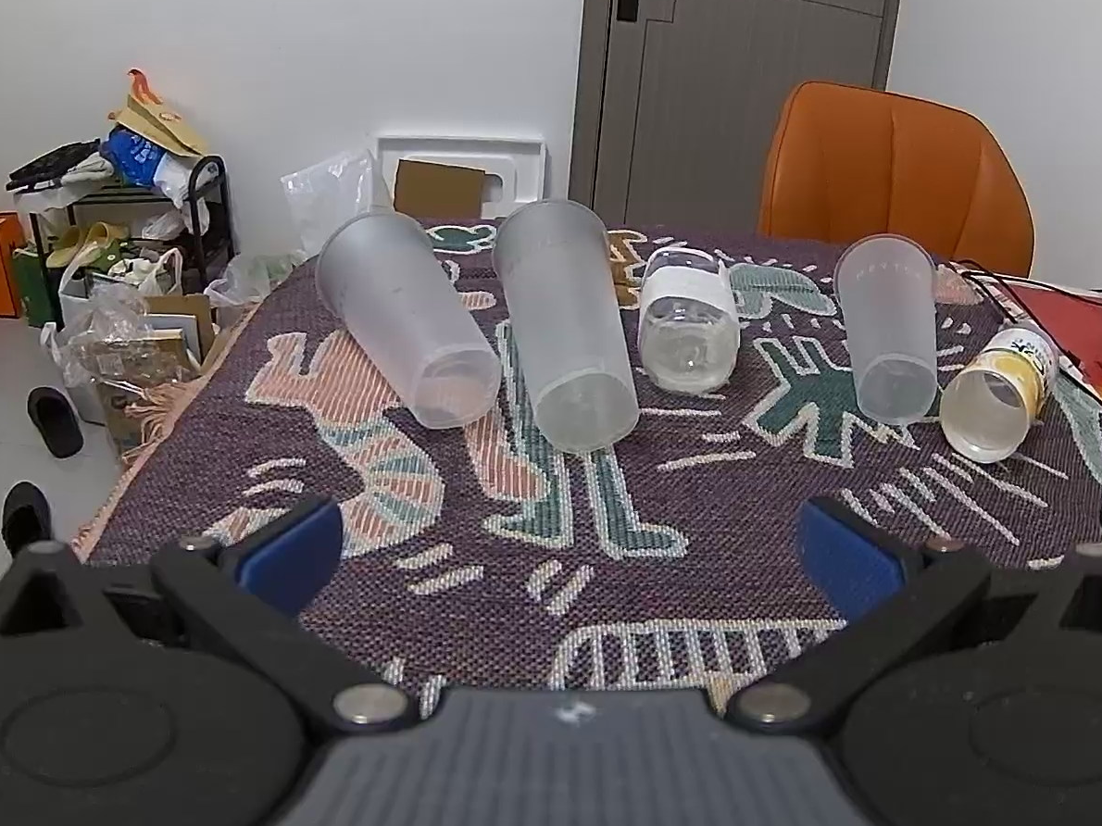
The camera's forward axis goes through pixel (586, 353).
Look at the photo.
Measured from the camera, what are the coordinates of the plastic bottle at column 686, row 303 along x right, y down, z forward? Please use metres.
(0.068, -0.022, 0.413)
